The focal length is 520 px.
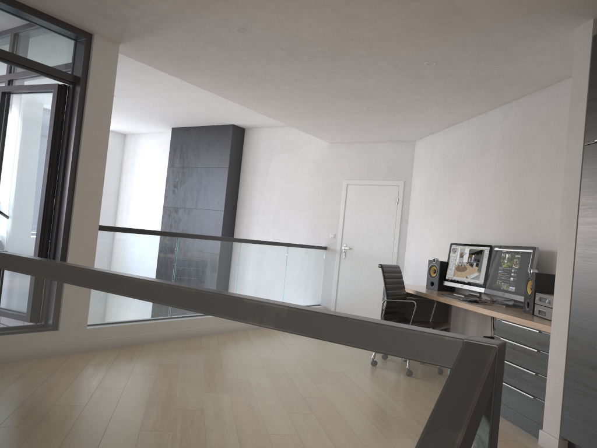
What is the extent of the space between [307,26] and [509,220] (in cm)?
263

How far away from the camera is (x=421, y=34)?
3.72 m

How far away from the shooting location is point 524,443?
3.28 meters

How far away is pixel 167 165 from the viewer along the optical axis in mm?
10048

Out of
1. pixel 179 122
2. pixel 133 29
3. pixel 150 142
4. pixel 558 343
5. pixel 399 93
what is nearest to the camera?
pixel 558 343

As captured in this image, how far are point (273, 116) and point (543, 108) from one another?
3258 millimetres

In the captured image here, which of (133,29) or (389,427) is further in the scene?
(133,29)

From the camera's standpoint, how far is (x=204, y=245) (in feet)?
18.8

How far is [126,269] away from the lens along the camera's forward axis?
489cm

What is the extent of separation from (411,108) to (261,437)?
5.07 m

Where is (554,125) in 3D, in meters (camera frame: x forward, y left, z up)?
(4.40, -2.18, 0.84)

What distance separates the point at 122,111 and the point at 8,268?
765 centimetres

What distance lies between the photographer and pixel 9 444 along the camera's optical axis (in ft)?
5.00

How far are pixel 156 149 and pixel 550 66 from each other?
783 centimetres

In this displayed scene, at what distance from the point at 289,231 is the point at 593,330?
5.68m

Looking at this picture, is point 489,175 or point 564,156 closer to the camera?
point 564,156

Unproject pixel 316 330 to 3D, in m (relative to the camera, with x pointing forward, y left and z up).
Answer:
(0.95, -0.03, -0.20)

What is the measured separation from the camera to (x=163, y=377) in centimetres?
119

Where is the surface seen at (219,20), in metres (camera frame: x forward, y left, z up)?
(3.82, 0.58, 1.51)

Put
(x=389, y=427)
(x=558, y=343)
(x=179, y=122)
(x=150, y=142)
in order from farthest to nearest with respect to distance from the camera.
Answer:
(x=150, y=142) → (x=179, y=122) → (x=558, y=343) → (x=389, y=427)

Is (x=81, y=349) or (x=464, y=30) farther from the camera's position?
(x=464, y=30)

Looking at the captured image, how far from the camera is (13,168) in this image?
454 centimetres

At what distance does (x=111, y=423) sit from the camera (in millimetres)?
1281
